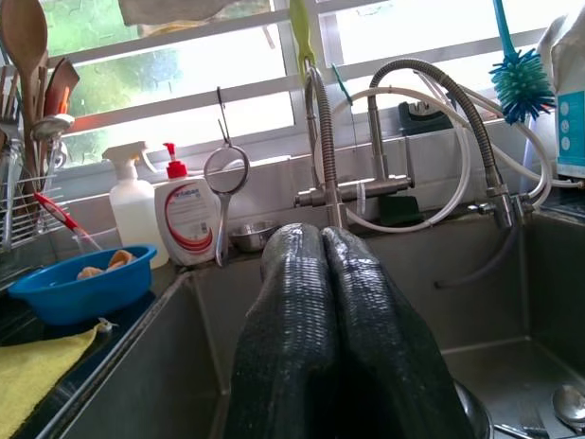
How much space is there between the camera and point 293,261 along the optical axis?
75 millimetres

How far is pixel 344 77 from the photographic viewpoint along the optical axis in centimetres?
60.1

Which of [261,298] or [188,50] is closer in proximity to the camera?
[261,298]

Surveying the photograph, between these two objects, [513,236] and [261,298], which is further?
[513,236]

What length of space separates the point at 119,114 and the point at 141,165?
0.344 ft

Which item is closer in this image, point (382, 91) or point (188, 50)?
point (382, 91)

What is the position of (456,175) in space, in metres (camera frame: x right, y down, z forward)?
(0.272, -0.073, 0.624)

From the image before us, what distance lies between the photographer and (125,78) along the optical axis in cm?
69.4

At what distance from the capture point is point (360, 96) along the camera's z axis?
1.838ft

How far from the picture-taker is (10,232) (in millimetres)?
479

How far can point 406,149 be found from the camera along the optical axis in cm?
60.0

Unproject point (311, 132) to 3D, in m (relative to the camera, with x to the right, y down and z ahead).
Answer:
(0.028, -0.131, 0.572)

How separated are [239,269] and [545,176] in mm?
443

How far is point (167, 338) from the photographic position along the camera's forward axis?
0.455 meters

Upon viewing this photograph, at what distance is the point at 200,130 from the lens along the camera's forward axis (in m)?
0.671

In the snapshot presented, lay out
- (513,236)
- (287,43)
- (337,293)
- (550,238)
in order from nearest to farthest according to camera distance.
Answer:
(337,293)
(550,238)
(513,236)
(287,43)

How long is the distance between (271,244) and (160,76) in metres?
0.700

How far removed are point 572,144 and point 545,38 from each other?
0.159 meters

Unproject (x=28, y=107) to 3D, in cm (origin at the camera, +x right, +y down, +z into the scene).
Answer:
(-37.3, -15.8, 52.5)

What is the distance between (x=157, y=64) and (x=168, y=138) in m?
0.141

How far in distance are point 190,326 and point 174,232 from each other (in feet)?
0.476

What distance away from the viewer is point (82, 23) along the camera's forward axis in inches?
25.92

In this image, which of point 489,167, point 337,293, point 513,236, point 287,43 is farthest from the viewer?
point 287,43
